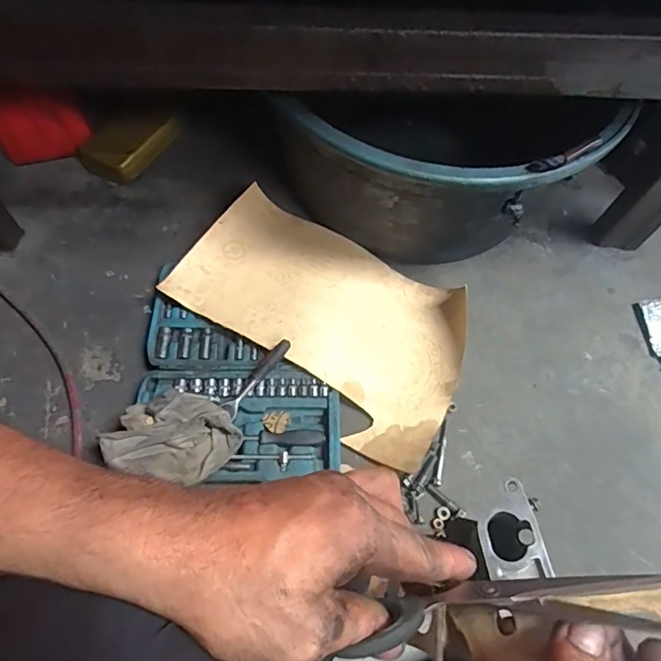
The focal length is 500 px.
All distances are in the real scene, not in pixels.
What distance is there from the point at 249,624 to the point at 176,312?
0.64 meters

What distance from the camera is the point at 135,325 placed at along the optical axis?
79.4 centimetres

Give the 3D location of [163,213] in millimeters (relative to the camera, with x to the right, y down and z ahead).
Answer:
(-303, -213, 902)

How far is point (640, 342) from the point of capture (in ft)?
2.62

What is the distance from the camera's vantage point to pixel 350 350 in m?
0.75

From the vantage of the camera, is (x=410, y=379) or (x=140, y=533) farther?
(x=410, y=379)

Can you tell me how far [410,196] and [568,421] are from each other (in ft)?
1.32

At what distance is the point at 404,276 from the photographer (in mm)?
843

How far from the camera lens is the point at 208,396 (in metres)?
0.70

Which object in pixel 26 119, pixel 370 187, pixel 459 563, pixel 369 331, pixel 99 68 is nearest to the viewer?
pixel 459 563

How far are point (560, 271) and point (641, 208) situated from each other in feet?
0.49

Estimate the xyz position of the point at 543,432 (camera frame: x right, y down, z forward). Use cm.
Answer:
(31.0, 14.8, 72.1)

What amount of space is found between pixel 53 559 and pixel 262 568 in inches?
3.25

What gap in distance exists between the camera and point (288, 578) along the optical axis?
191mm

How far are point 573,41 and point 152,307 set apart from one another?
2.171ft

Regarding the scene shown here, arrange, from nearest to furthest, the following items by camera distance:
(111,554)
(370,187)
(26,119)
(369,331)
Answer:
(111,554)
(370,187)
(369,331)
(26,119)

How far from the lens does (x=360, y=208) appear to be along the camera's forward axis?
29.15 inches

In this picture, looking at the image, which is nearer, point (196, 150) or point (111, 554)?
point (111, 554)

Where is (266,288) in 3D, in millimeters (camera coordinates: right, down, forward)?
(-100, -67, 778)

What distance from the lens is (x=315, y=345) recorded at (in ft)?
2.42

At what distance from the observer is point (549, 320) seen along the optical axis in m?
0.82

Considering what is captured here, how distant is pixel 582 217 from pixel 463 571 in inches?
33.02

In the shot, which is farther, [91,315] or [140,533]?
[91,315]
